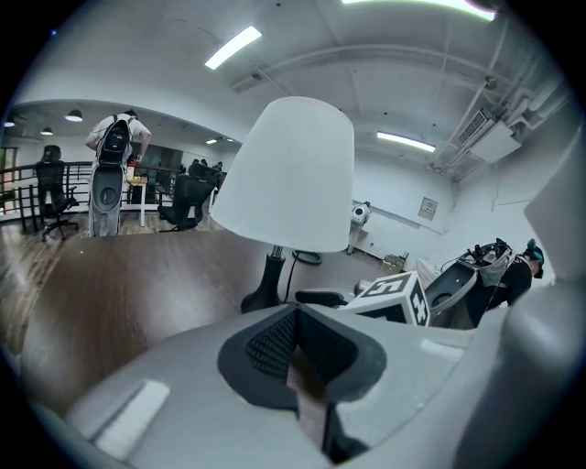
distant one of the point at x=338, y=245, the point at x=390, y=305: point at x=338, y=245
camera range to the point at x=258, y=138 (cm): 12.6
the point at x=289, y=202 depth (cm): 13.0
range the point at x=412, y=255 to the point at x=390, y=305 (cm): 455.8
